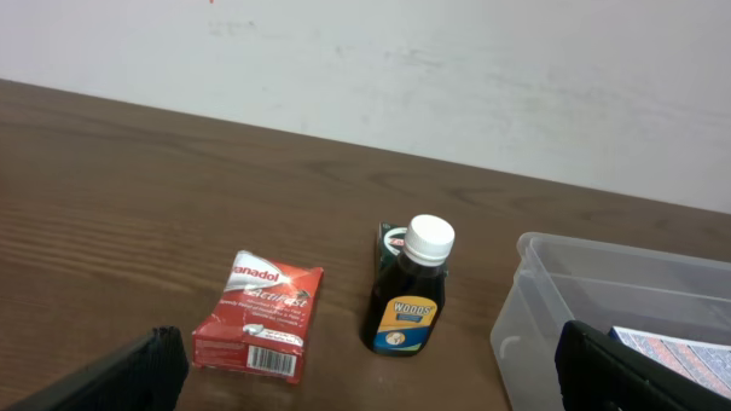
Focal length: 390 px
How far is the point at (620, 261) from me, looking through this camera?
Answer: approx. 309 millimetres
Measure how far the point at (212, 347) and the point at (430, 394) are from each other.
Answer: approx. 153 millimetres
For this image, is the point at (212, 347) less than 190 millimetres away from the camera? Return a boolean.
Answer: false
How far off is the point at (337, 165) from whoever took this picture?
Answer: approx. 542 millimetres
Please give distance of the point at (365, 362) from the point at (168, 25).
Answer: approx. 495 millimetres
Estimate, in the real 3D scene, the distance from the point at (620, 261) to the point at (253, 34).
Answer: approx. 493 millimetres
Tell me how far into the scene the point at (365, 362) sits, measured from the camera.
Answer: approx. 288 millimetres
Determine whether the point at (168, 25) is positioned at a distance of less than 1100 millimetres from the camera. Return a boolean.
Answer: true
